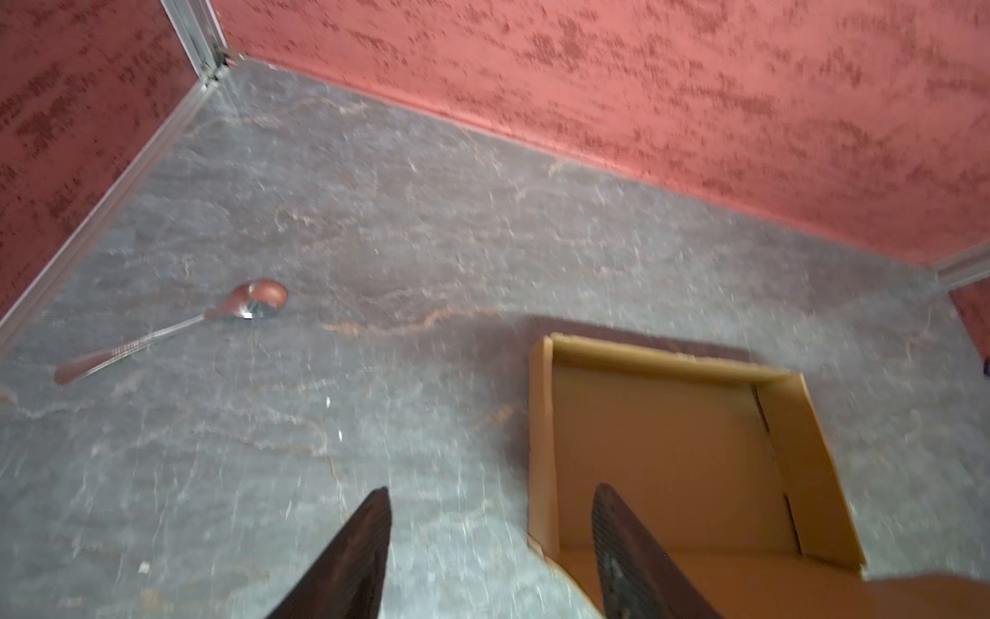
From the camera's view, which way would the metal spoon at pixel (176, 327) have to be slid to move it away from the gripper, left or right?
left
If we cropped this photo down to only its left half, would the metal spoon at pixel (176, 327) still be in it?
yes
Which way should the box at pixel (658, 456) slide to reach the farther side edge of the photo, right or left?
left
